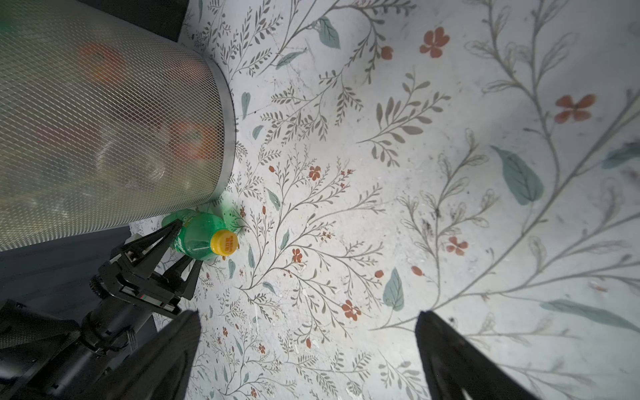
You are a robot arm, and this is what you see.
If the camera's axes are x right, y down, z forward, what are the coordinates of the green bottle relative to the camera, in m?
Answer:
(-0.134, 0.053, 0.291)
